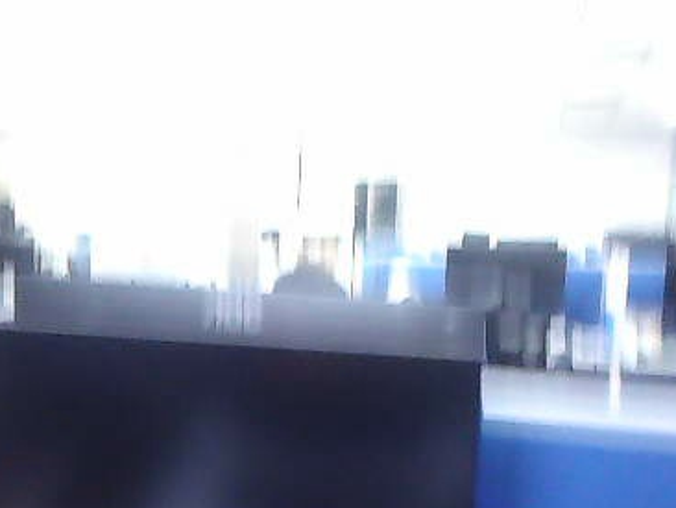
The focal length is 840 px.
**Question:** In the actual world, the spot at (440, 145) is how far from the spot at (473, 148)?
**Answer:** approximately 0.16 m

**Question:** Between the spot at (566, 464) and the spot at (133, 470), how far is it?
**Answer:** approximately 0.38 m

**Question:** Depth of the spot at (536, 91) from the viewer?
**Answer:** approximately 4.10 m

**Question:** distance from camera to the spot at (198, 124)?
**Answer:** approximately 3.95 m

